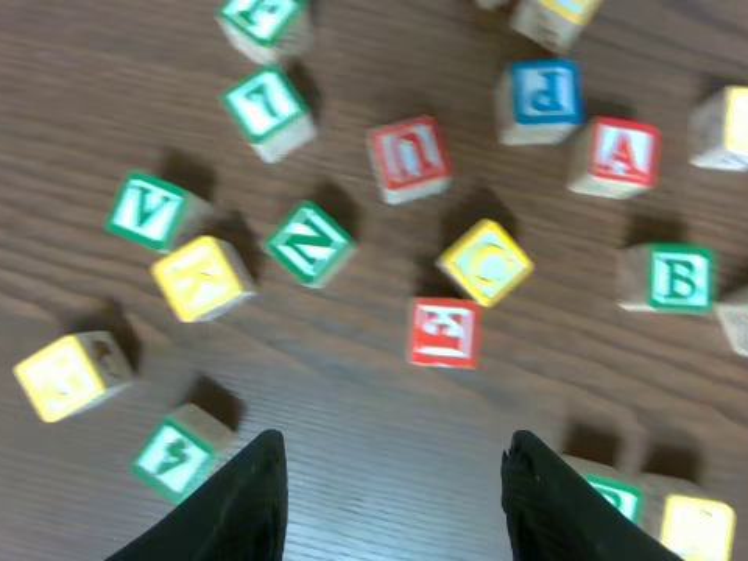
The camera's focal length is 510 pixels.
(1) Hauling the cube at (78, 371) over to the wooden block at (265, 103), which side of the cube at (78, 371) is the trailing side, left or right?
Solution: left
(2) Between the red-edged block at (444, 317) and the cube at (78, 371), which has the larger pixel column number, counting from the image's left edge: the cube at (78, 371) or the red-edged block at (444, 317)?
Solution: the red-edged block
(3) Rejecting the object shown higher in the frame, which of the wooden block at (265, 103) or the red-edged block at (444, 317) would be chosen?
Solution: the red-edged block
(4) Of the two ends of the x-interval covering the wooden block at (265, 103) and the red-edged block at (444, 317), which, right or left, is set by the wooden block at (265, 103)?
Solution: left
